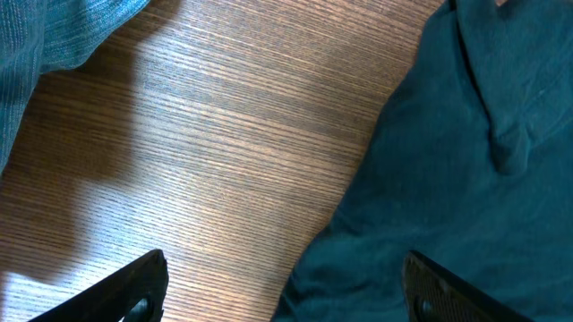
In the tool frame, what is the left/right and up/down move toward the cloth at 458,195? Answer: Right: 0.102 m / down: 0.020 m.
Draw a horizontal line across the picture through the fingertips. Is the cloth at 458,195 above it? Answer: Yes.
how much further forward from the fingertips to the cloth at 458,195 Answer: 0.073 m.
